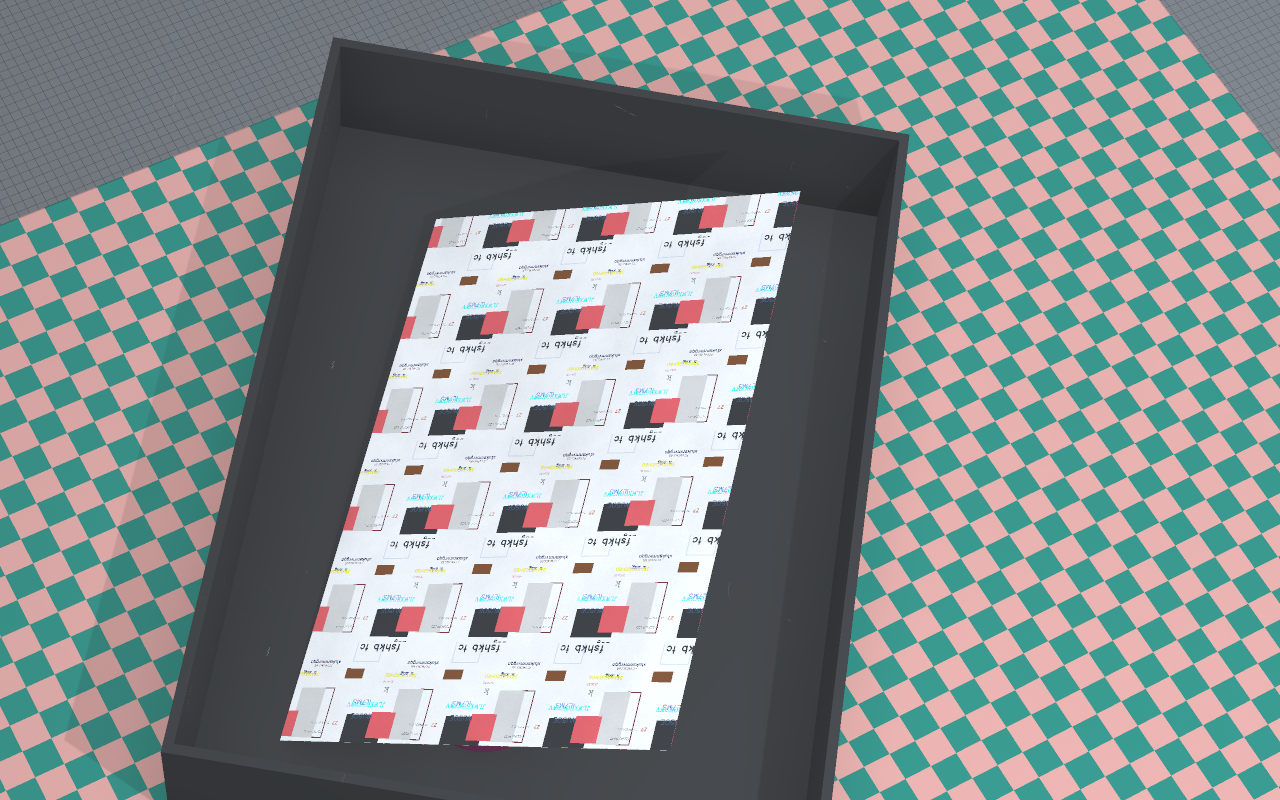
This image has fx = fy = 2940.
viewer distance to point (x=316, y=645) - 1.4m
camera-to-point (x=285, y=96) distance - 2.4m
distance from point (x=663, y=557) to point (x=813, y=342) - 0.2m
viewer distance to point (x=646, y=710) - 1.3m
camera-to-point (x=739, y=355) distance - 1.4m
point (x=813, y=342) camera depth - 1.5m
